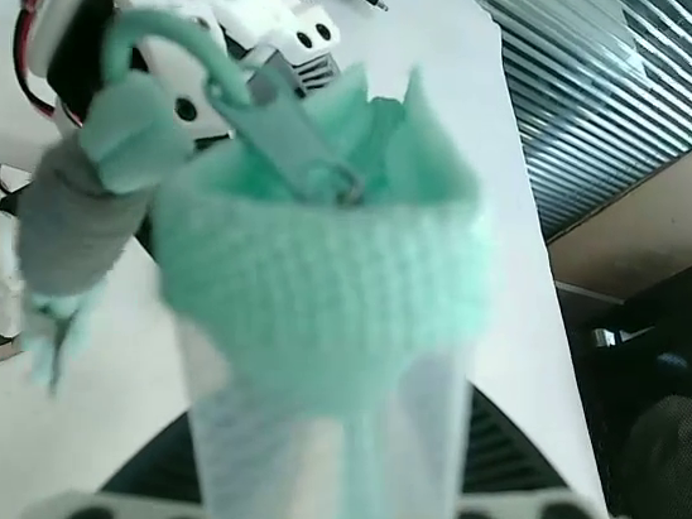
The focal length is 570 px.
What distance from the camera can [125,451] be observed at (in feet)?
1.060

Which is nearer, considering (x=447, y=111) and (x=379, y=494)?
(x=379, y=494)

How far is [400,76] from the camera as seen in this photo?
569mm

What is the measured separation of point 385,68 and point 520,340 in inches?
11.60

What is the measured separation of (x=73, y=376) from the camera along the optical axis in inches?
12.59

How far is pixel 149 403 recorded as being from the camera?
0.338 meters

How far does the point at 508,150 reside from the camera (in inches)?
25.04

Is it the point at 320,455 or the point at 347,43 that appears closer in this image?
the point at 320,455

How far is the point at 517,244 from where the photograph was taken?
0.587 m

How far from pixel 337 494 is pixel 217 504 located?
0.018 meters

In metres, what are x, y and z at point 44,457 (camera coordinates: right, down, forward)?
(-0.154, 0.101, 0.300)

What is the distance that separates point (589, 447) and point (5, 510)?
47.8 cm

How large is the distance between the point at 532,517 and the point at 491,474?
1.3 cm

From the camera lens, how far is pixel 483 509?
0.081 meters

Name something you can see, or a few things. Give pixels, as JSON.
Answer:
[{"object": "grey tassel", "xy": [78, 226]}]

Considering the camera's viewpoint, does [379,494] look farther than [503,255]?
No

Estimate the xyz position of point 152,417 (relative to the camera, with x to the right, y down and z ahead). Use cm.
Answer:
(-11.2, 9.1, 33.6)

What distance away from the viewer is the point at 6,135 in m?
0.337
